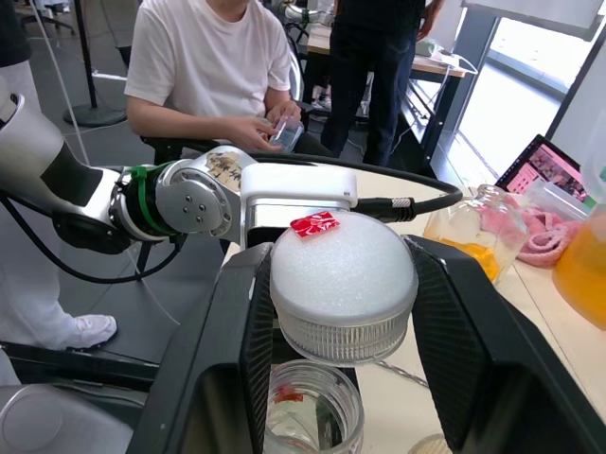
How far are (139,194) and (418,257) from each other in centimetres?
24.7

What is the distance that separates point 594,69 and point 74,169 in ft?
4.582

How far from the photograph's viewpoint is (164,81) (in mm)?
952

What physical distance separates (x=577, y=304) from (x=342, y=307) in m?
0.519

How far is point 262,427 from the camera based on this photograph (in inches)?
2.74

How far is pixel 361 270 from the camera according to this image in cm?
8.6

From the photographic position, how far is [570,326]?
1.446ft

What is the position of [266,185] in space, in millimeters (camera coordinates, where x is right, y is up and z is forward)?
(-13, 13, 131)

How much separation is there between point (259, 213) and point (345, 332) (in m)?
0.063

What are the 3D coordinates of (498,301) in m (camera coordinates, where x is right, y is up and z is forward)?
(0.035, -0.014, 0.065)

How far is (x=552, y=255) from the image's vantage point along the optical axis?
1.690 ft

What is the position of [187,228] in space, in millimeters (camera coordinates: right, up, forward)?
(-85, -3, 273)

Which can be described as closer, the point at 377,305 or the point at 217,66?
the point at 377,305

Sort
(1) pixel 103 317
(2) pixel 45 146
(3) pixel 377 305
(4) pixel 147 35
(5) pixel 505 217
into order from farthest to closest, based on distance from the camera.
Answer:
(1) pixel 103 317 → (4) pixel 147 35 → (5) pixel 505 217 → (2) pixel 45 146 → (3) pixel 377 305

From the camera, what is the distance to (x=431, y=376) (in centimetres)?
8.2

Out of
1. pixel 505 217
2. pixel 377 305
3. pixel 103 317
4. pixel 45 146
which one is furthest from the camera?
pixel 103 317

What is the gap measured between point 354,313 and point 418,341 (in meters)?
0.022

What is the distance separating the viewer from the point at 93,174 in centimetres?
31.1

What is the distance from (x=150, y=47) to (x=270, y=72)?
1.151 ft

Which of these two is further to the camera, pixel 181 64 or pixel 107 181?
pixel 181 64

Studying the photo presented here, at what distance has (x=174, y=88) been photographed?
3.240 ft

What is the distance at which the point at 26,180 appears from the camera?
26.8cm
